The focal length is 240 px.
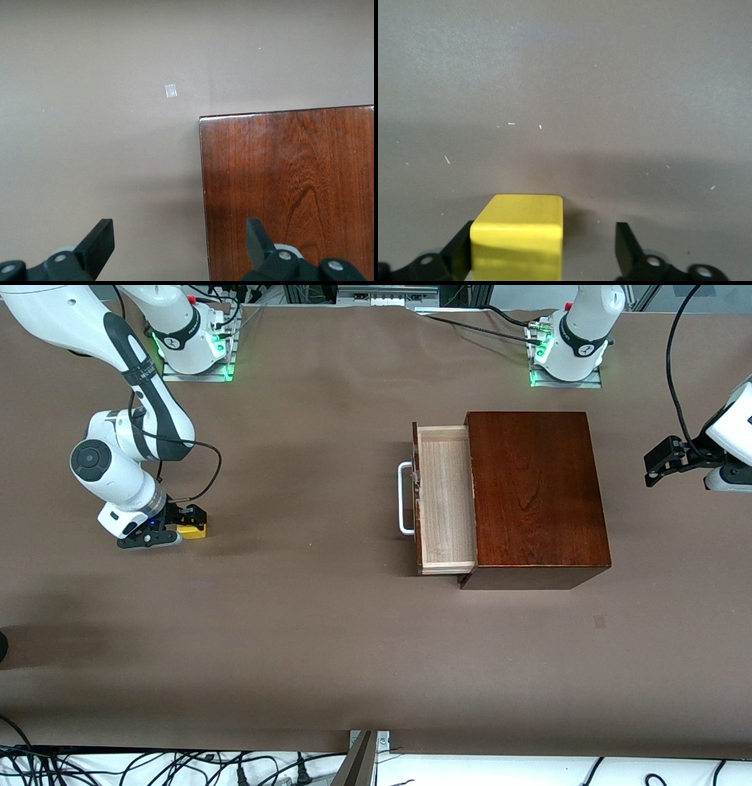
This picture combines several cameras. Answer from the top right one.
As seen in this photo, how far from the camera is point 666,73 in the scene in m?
0.159

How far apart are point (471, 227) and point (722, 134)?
173 mm

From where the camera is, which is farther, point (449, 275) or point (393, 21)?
point (393, 21)

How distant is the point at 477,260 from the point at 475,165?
2.60 inches

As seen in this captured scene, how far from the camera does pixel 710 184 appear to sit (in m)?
0.168

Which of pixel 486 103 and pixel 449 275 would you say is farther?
pixel 486 103

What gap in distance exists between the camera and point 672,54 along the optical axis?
0.517ft

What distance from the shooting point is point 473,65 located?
16.1cm

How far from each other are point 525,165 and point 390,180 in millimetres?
102

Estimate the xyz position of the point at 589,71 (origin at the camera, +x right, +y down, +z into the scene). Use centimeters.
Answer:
(1.6, -4.6, 16.0)

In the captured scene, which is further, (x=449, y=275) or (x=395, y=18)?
(x=395, y=18)

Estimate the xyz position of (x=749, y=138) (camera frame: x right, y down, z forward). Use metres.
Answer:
(0.129, -0.001, 0.164)

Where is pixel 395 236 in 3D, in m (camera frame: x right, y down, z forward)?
(-0.130, 0.073, 0.179)

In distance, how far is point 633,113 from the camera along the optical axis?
0.535 feet

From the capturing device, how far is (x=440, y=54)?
0.161 meters

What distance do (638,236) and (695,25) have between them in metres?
0.153

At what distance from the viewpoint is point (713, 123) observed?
0.163 meters

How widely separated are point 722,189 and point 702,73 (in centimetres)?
8.4

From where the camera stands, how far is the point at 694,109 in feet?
0.531

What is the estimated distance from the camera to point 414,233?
17.8 cm

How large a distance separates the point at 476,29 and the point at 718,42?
0.531 ft
